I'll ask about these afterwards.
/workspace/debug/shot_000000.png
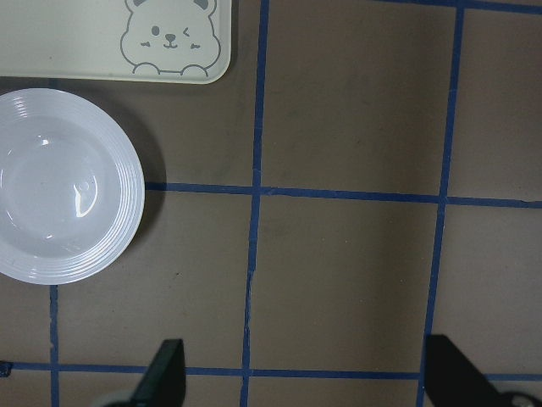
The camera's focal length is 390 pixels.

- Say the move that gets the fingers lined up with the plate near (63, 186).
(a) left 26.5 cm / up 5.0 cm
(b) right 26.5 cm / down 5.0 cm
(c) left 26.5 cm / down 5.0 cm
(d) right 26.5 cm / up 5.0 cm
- (a) left 26.5 cm / up 5.0 cm
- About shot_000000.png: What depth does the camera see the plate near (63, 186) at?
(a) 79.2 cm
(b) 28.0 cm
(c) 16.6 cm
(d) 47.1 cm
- (d) 47.1 cm
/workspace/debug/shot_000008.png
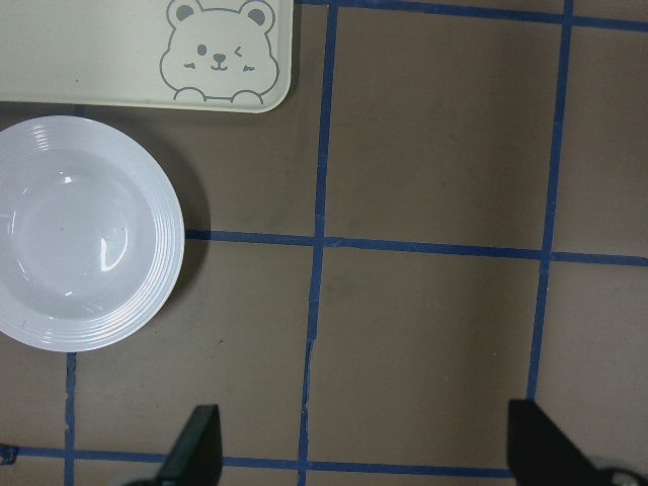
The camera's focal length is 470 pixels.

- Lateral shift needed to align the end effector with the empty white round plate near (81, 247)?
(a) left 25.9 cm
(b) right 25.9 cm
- (a) left 25.9 cm
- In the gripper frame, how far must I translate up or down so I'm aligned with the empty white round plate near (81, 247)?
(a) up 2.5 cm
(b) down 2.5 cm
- (a) up 2.5 cm
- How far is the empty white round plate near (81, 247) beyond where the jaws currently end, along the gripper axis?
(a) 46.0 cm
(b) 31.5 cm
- (b) 31.5 cm
